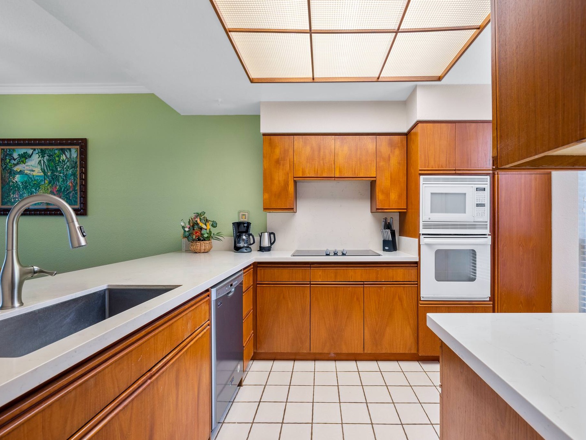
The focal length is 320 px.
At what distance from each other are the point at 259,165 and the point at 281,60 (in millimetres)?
1288

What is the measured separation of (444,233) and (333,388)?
5.14ft

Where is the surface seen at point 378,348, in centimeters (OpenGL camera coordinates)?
(74, -111, -282)

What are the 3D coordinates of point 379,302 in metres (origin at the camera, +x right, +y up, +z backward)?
(0.75, -0.72, -2.83)

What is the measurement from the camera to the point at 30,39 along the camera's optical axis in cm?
260

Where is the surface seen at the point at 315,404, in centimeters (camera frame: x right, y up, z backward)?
(15, -123, -217)

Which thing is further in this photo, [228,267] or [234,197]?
[234,197]

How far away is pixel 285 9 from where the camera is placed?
186cm

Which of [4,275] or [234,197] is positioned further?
[234,197]

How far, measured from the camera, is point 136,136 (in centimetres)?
352

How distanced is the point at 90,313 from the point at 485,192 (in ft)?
9.67

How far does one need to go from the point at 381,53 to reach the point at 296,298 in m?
2.04

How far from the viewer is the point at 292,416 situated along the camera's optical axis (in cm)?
204

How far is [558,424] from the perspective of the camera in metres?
0.47

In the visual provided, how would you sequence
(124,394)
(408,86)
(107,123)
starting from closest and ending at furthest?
(124,394), (408,86), (107,123)

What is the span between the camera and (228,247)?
3.50 meters

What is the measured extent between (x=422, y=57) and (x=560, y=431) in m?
2.48

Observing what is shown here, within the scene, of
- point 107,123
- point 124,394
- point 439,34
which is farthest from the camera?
point 107,123

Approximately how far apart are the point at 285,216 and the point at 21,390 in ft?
9.49

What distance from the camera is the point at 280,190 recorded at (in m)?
3.14

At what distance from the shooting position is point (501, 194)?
2.75m

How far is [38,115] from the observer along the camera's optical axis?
3506 millimetres

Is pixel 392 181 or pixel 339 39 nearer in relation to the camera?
pixel 339 39
